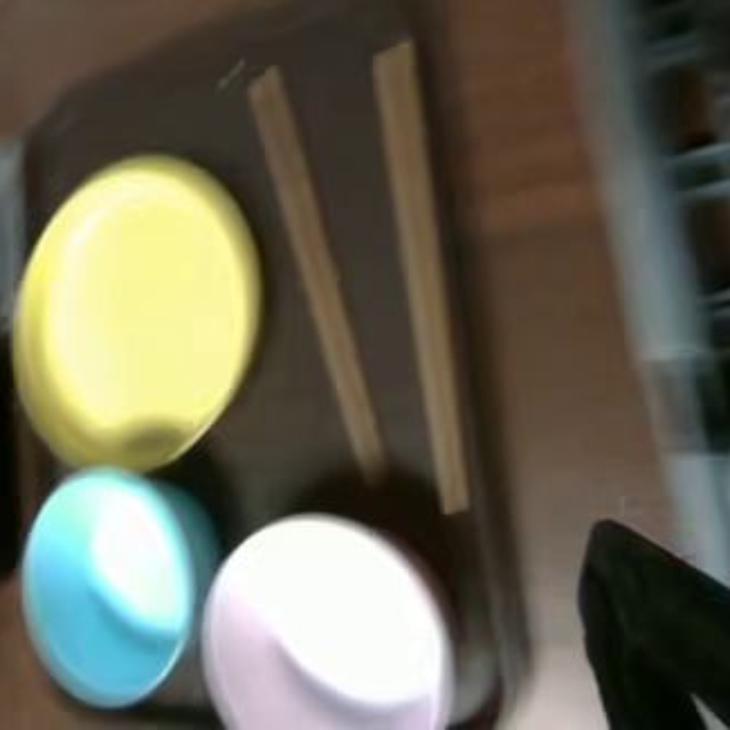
[request] Figure out the distance from the fingertips to the yellow plate at pixel (x=135, y=308).
A. 60.8 centimeters
B. 37.3 centimeters
[reply] B.
